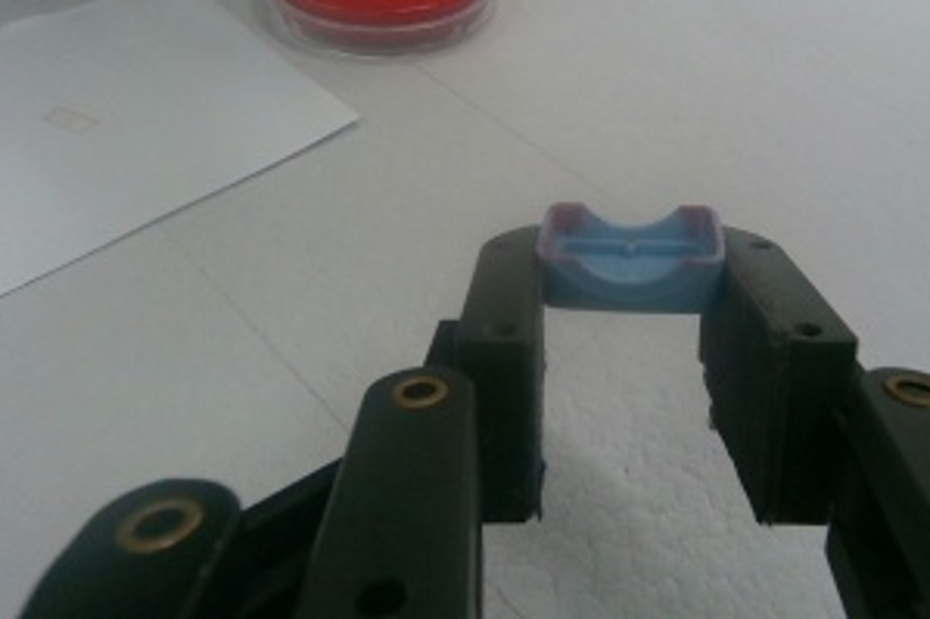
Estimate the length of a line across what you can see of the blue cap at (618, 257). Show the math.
Physical size ~ 2.2 cm
Endpoints: (539, 256), (722, 260)
Size in pixels = sqrt((722 - 539)**2 + (260 - 256)**2) = 183 px
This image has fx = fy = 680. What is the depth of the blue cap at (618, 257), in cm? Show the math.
Distance from the camera = focal length * physical size / size in pixels = 680 * 2.2 / 183 = 8.2 cm
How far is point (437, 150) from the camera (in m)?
0.193
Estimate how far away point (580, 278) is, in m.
0.080
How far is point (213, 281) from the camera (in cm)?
15.5
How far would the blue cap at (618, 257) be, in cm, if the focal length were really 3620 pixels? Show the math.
Distance from the camera = focal length * physical size / size in pixels = 3620 * 2.2 / 183 = 43.5 cm
